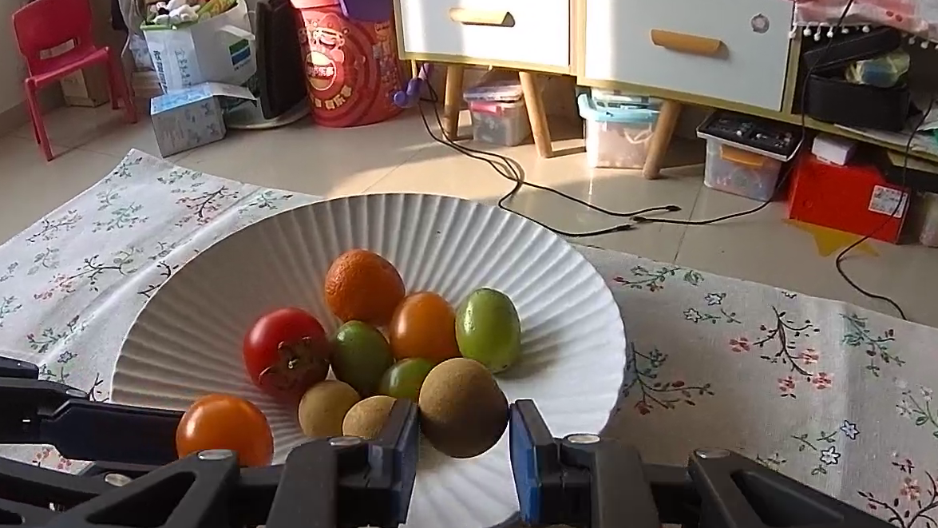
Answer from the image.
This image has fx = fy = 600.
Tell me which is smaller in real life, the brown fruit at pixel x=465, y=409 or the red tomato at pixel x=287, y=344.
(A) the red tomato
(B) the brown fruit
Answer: (B) the brown fruit
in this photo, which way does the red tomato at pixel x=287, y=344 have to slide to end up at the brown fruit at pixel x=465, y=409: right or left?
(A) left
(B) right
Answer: (B) right
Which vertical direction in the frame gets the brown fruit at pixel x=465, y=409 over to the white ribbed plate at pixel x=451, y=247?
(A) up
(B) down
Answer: (A) up
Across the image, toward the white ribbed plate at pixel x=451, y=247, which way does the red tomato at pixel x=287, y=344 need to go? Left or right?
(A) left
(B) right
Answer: (B) right
